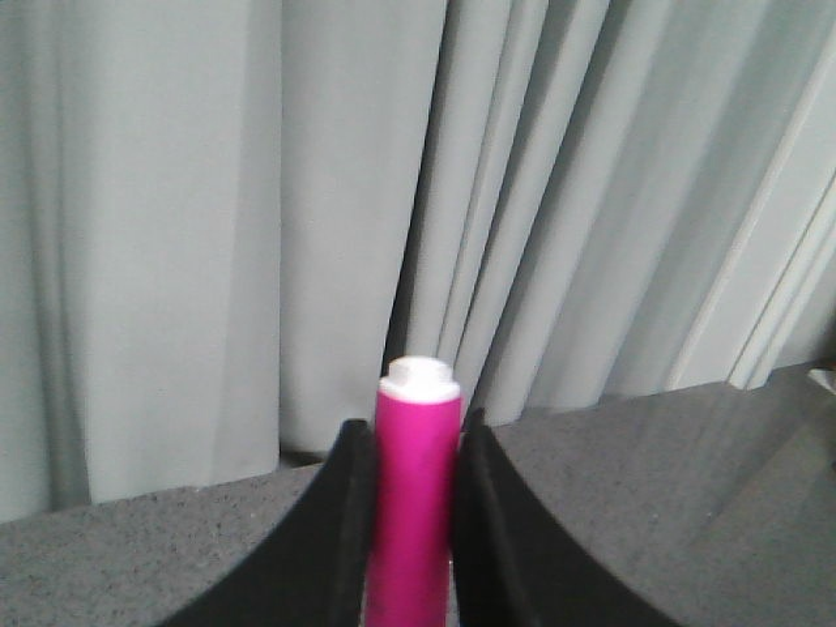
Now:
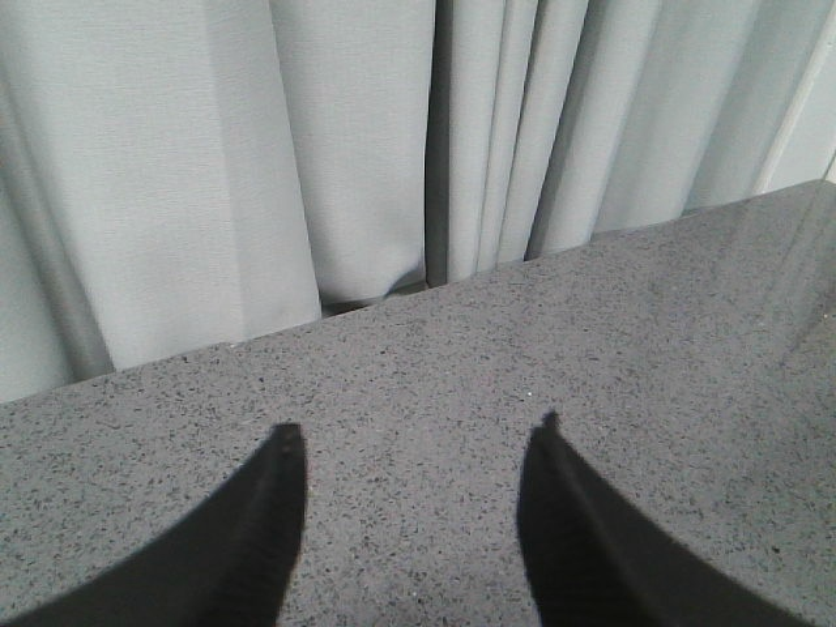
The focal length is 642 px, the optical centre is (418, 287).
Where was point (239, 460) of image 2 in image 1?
[193, 600]
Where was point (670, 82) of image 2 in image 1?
[595, 296]
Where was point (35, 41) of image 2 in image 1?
[103, 250]
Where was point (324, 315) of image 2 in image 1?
[281, 467]
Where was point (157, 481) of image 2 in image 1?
[119, 612]
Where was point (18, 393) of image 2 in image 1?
[8, 516]
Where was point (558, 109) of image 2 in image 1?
[501, 309]
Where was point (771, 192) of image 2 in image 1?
[680, 389]
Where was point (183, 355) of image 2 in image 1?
[154, 495]
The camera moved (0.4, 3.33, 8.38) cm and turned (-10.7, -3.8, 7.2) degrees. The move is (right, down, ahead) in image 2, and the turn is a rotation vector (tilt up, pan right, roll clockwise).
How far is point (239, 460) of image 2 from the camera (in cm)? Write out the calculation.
In image 1: (193, 600)
Lens distortion: small
Corrected for the turn = (193, 600) rotated by (10.7, 3.8, -7.2) degrees = (284, 479)
Shift in x = 284 - 239 = 45 px
Pixels from centre = 284 - 418 = -134 px
Depth = (focal length * move right - pixels from centre * move ahead) / shift = (642 * 0.4 - (-134) * 8.38) / 45 = (256.8 - (-1122.92)) / 45 = 1379.72 / 45 = 30.7 cm
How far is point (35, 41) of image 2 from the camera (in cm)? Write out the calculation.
In image 1: (103, 250)
Lens distortion: small
Corrected for the turn = (103, 250) rotated by (10.7, 3.8, -7.2) degrees = (138, 168)
Shift in y = 168 - 41 = 127 px
Pixels from centre = 168 - 287 = -119 px
Depth = (focal length * move down - pixels from centre * move ahead) / shift = (642 * 3.33 - (-119) * 8.38) / 127 = (2137.86 - (-997.22)) / 127 = 3135.08 / 127 = 24.7 cm
